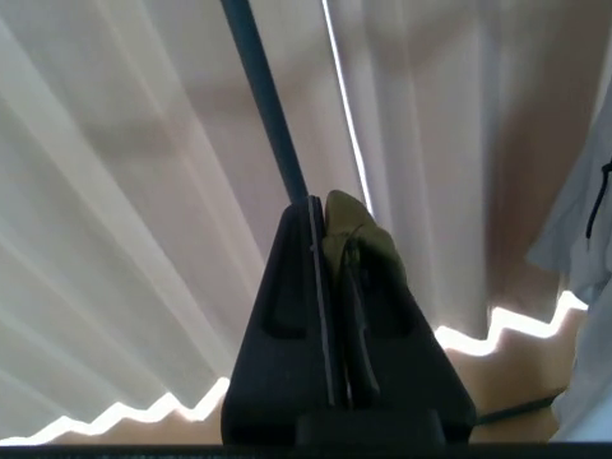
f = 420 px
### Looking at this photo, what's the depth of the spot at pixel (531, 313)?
Approximately 106.1 cm

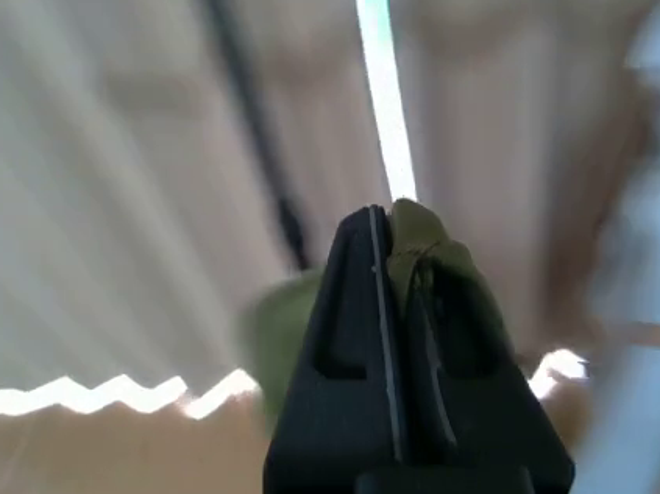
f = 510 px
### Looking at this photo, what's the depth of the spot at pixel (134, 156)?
Approximately 72.4 cm

